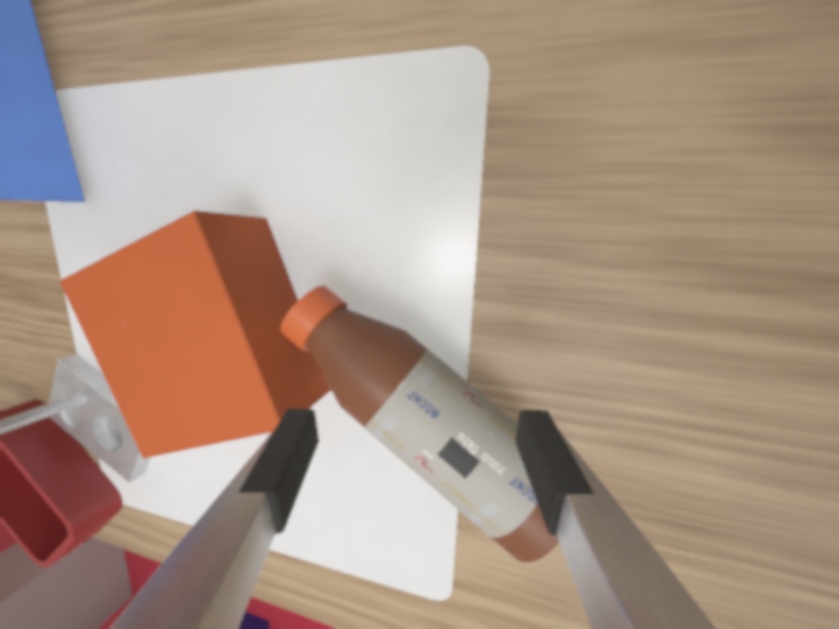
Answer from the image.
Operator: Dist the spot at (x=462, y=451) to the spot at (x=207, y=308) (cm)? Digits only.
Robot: 12.5
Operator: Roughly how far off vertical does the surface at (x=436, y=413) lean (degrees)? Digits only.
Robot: 54
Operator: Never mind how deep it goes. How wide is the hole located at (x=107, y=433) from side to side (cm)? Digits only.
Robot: 2.8
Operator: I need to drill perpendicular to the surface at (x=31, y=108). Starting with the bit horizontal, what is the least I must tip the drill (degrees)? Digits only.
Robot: 29
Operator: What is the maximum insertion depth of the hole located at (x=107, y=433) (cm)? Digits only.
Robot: 0.8
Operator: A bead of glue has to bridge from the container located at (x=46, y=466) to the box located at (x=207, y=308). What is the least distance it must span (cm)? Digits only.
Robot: 13.4
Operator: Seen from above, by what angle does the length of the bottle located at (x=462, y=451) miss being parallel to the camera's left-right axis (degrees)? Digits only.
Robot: 37
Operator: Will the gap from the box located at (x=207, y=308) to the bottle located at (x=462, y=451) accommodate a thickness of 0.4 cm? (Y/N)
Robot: Y.
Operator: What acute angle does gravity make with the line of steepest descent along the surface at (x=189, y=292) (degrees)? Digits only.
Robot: 90
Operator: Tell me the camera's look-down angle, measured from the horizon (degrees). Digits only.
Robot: 71
